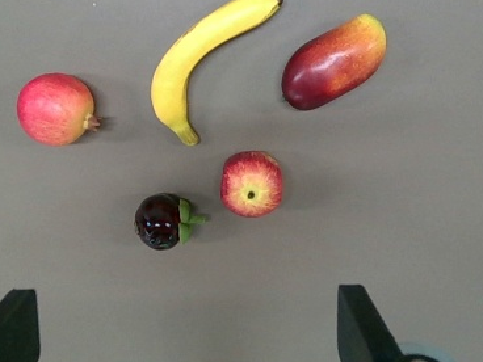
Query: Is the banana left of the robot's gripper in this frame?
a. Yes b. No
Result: b
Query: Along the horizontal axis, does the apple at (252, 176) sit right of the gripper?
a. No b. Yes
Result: b
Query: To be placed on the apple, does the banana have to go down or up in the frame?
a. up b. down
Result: b
